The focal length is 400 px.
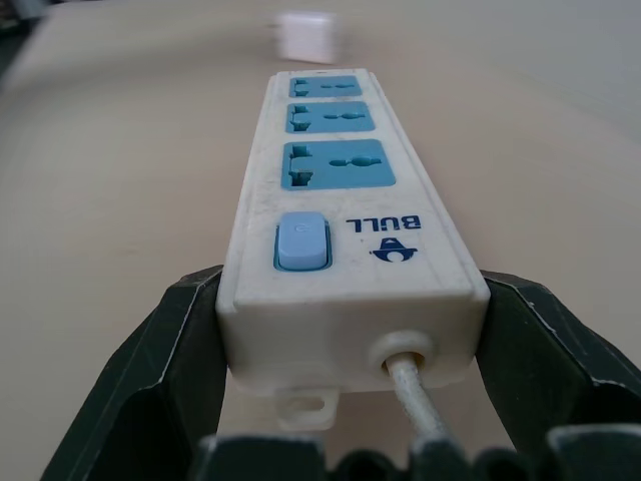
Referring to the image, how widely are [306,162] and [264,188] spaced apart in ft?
0.06

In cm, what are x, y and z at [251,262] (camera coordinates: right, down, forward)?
(-1.4, 0.5, 8.6)

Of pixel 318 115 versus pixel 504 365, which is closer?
pixel 504 365

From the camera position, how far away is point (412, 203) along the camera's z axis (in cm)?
10.3

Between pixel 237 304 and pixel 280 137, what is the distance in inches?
3.11

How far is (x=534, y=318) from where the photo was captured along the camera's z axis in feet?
0.22

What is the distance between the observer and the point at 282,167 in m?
0.12

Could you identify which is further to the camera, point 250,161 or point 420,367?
point 250,161

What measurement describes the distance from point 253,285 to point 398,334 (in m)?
0.03

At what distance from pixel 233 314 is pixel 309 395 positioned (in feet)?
0.10

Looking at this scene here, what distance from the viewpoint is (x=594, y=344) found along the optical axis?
0.06 meters

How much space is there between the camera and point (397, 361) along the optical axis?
8.3 centimetres

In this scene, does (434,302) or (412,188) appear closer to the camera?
(434,302)

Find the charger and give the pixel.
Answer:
(305, 34)

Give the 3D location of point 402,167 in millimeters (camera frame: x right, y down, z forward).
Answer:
(26, -22, 119)

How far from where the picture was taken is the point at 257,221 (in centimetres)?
9.9

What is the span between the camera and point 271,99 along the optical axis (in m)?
0.17

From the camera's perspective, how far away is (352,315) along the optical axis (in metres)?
0.08
